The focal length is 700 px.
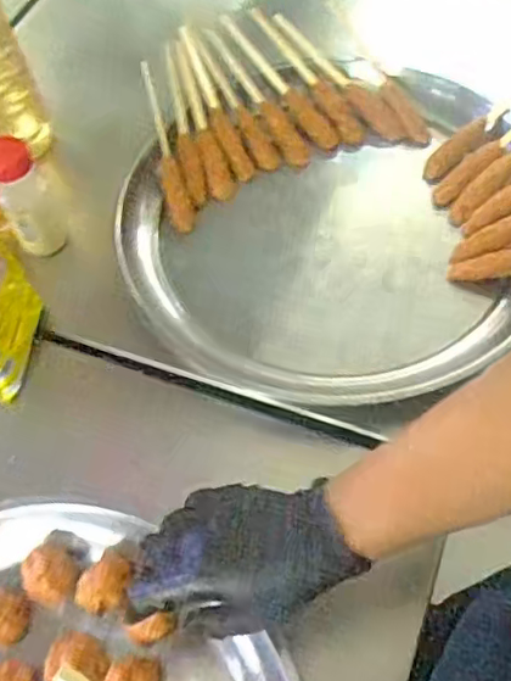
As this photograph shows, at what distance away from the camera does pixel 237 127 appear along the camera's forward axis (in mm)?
793

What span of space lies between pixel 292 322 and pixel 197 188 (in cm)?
19.7

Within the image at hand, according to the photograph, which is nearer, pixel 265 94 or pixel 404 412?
pixel 404 412

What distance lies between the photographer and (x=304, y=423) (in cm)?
62.0

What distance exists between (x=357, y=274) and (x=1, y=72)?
41.1 centimetres

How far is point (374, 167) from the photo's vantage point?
774 mm

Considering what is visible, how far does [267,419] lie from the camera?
0.629m

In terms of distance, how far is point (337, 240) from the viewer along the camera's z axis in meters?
0.726

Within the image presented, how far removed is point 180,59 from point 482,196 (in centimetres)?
37.9

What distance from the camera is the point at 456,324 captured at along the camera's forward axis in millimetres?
641

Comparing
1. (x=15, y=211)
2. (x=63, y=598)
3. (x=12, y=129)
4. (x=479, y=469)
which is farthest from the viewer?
(x=12, y=129)

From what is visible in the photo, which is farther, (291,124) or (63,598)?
(291,124)

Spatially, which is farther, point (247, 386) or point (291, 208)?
point (291, 208)

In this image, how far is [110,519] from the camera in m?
0.554

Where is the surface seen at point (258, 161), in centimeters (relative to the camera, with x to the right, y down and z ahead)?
(0.3, -20.0, 77.7)

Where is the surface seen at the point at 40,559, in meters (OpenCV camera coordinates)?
(-0.164, 0.167, 0.538)

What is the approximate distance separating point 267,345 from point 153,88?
34.4 centimetres

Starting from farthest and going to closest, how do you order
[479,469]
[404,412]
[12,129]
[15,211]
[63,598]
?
1. [12,129]
2. [15,211]
3. [404,412]
4. [63,598]
5. [479,469]

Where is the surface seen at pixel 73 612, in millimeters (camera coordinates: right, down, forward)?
(-137, 204, 531)

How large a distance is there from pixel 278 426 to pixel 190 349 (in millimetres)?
105

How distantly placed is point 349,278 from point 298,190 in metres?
0.129

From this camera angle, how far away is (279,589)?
431 mm

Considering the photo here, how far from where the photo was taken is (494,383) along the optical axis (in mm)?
427
